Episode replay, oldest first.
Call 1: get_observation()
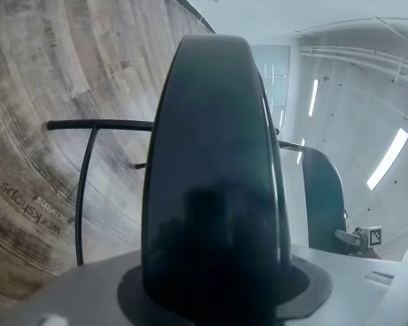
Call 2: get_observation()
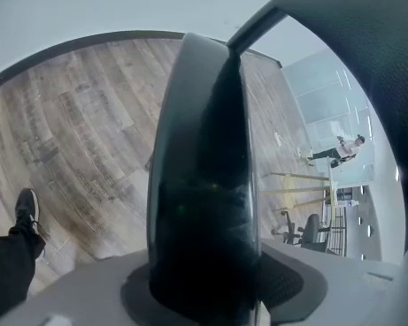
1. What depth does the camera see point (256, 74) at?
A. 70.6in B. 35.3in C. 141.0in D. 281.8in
A
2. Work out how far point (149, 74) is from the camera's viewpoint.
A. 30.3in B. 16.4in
A
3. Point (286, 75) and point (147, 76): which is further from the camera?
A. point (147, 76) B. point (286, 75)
B
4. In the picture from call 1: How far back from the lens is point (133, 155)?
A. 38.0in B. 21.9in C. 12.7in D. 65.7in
B
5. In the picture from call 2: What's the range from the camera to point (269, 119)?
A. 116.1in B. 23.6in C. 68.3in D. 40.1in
C
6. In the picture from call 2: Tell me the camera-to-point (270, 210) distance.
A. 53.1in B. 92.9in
A
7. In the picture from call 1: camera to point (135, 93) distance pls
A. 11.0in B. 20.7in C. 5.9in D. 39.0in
B
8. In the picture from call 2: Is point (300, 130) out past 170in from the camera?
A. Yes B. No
B
